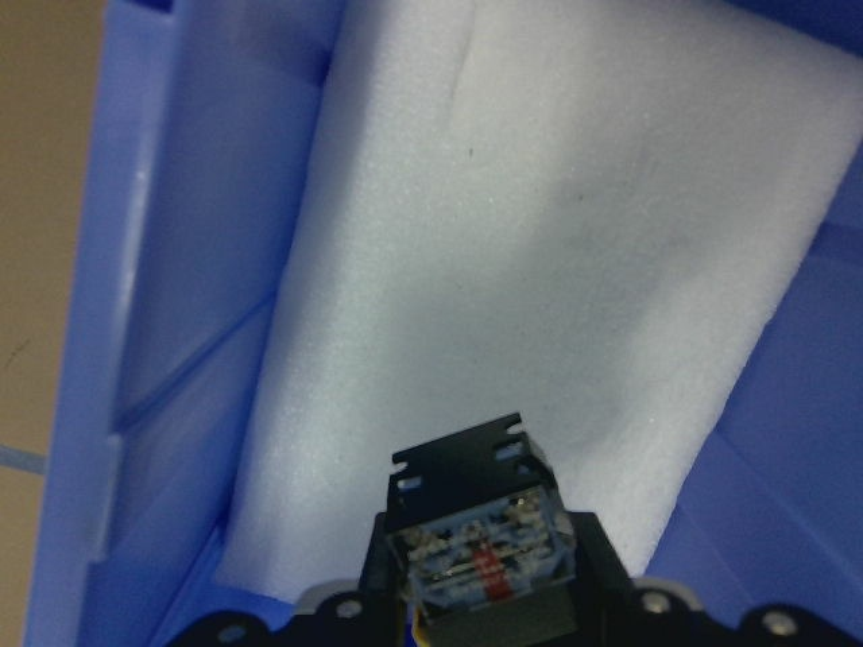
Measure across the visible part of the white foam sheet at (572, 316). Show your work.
True size ~ 16.7 cm
Endpoints: (291, 253), (746, 356)
Apparent size = sqrt((746 - 291)**2 + (356 - 253)**2) = 467 px
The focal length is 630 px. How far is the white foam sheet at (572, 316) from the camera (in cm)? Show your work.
Depth = focal length * true size / apparent size = 630 * 16.7 / 467 = 22.5 cm
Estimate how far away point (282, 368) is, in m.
0.227
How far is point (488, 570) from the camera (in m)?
0.122
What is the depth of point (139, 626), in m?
0.184
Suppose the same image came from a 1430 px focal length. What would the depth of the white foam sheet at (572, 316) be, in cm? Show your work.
Depth = focal length * true size / apparent size = 1430 * 16.7 / 467 = 51.1 cm
